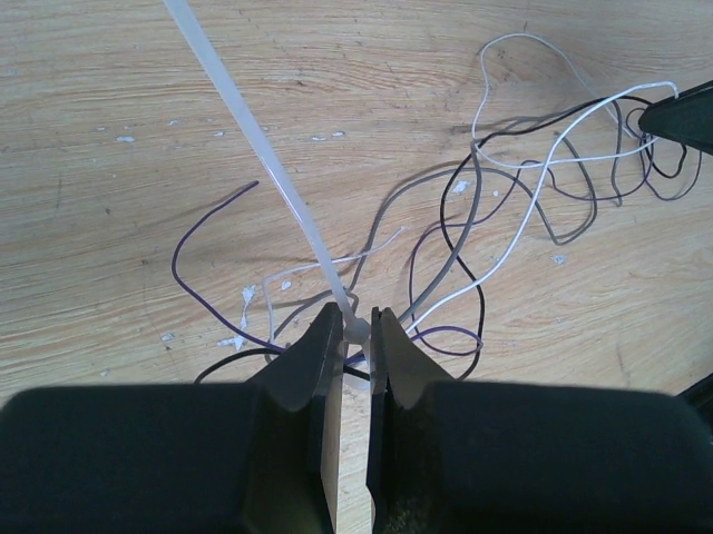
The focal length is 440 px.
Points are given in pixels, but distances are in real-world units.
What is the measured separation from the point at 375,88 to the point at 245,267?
0.534ft

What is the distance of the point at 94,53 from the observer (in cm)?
24.3

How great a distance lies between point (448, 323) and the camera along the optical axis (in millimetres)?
327

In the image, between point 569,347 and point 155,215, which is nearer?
point 155,215

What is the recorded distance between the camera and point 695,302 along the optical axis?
459 mm

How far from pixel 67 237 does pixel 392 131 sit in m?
0.219

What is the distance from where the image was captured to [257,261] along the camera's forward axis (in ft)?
0.893

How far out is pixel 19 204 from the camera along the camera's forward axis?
223 mm

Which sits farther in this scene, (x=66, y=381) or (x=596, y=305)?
(x=596, y=305)

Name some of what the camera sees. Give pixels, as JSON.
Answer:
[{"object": "translucent white zip tie", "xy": [262, 150]}, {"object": "wires", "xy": [479, 223]}]

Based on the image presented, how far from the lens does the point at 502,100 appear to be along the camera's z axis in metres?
0.369

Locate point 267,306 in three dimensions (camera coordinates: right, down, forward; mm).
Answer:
(-56, 24, 272)

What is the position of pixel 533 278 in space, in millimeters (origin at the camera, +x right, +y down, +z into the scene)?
(148, 9, 366)

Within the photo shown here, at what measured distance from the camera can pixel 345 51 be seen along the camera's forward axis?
0.310 m

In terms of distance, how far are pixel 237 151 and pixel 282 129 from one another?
34mm

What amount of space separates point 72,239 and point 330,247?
0.148 metres

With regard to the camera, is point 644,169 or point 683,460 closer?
point 683,460

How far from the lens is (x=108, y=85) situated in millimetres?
245
